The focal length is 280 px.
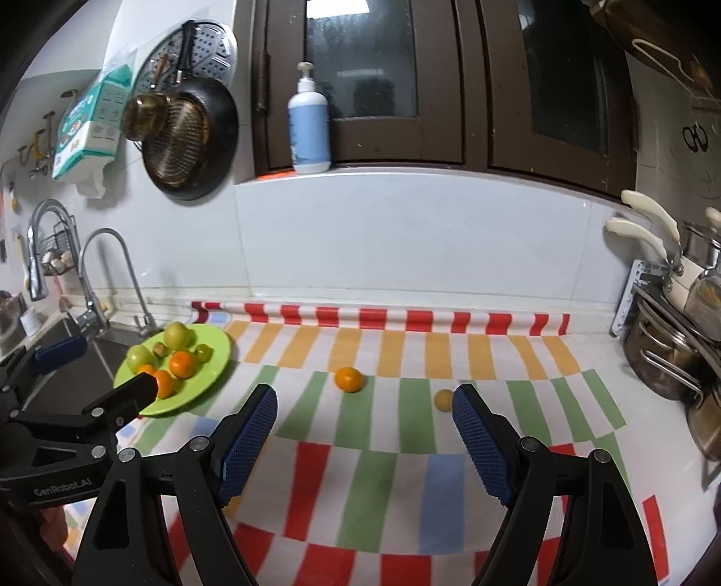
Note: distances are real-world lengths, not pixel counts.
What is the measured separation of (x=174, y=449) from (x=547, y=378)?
49.6 cm

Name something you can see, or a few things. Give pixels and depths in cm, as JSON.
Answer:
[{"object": "green plate", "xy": [216, 355], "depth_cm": 37.5}, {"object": "small yellow fruit", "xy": [443, 399], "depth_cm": 29.6}]

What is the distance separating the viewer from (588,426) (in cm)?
24.0

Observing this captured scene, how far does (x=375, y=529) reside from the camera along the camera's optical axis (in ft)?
0.60

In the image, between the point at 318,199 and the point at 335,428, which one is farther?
the point at 318,199

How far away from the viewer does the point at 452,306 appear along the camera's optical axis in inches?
17.19

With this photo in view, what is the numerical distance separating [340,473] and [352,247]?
12.26 inches

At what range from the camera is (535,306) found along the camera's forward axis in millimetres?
413

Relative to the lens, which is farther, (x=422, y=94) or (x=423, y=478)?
(x=422, y=94)

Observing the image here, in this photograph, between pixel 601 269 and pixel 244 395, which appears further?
pixel 601 269

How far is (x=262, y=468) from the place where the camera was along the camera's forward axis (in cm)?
23.7

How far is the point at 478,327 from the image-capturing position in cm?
42.6

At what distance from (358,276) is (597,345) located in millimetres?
461

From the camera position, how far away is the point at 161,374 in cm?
29.8

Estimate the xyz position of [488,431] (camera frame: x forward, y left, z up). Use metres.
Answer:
(0.079, -0.041, -0.040)

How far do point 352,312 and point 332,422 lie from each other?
0.624 feet

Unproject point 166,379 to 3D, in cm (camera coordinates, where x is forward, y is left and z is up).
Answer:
(29.8, 26.9, -9.4)

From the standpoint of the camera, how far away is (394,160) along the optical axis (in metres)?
0.40
